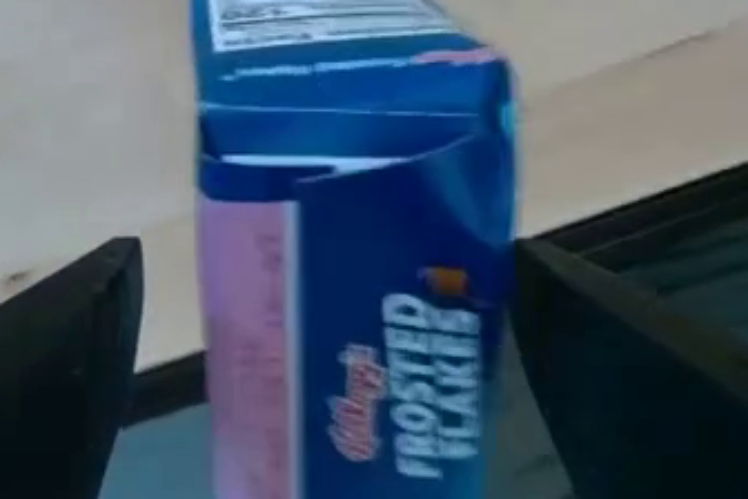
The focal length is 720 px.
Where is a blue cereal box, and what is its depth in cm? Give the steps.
Location: (357, 168)
Edge pixels: (198, 244), (510, 236)
Apparent size = sqrt((510 - 198)^2 + (244 - 236)^2) = 312 px
True size ≈ 3.7 cm
Distance from the camera = focal length * true size / apparent size = 720 * 3.7 / 312 = 8.5 cm
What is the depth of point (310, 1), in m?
0.119
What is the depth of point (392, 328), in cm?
8.8
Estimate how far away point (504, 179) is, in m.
0.086
